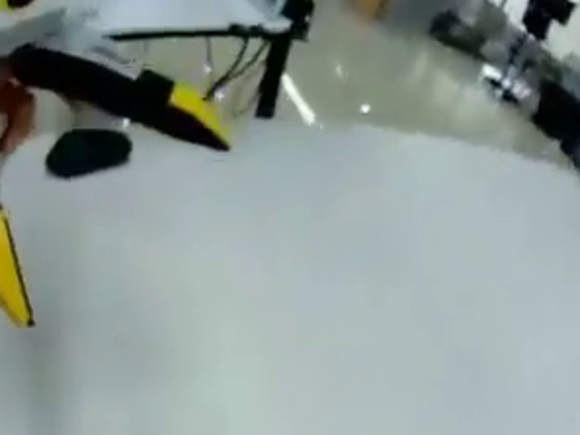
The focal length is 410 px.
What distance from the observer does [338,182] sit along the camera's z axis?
52.4 centimetres

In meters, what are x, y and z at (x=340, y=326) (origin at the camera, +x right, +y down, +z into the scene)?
(0.047, 0.097, 0.365)

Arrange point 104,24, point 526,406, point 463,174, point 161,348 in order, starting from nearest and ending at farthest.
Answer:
point 161,348
point 526,406
point 104,24
point 463,174

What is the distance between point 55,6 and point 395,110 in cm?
303.1

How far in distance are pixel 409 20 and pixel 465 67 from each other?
2.892 ft

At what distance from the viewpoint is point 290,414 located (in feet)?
0.96

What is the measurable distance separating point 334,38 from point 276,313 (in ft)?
12.98

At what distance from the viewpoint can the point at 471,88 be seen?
4.07m

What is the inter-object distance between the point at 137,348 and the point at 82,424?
0.08 metres

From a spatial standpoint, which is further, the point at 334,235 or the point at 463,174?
the point at 463,174

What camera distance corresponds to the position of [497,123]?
356.4 cm

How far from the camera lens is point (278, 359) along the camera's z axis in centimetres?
32.3

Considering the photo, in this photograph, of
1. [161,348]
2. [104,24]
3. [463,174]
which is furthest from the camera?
[463,174]

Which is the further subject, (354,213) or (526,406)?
(354,213)

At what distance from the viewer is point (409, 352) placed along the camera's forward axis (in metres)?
0.37

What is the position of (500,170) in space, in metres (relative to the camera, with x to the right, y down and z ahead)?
(0.409, -0.112, 0.732)

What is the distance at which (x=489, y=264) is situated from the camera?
50.5 centimetres

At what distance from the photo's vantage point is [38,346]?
0.888 feet

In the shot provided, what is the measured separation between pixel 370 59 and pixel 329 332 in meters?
3.70

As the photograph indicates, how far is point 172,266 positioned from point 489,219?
46.8 cm

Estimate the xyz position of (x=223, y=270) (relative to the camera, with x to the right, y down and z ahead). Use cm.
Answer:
(-6.1, 4.8, 37.4)

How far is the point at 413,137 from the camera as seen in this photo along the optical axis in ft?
2.26

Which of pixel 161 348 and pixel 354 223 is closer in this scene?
pixel 161 348
